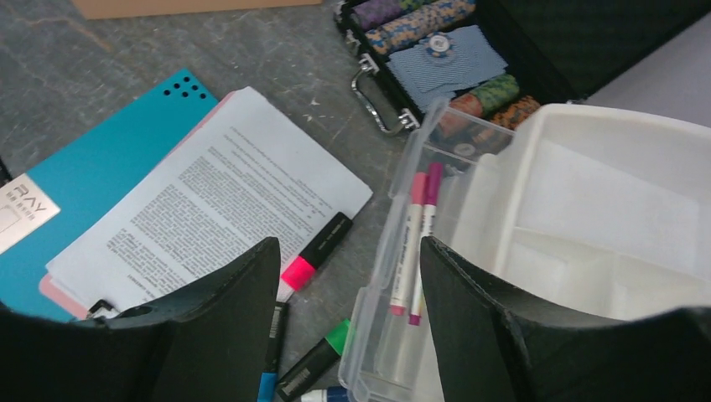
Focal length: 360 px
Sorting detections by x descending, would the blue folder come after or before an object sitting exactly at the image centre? after
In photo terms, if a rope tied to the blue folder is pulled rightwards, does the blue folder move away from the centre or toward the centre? toward the centre
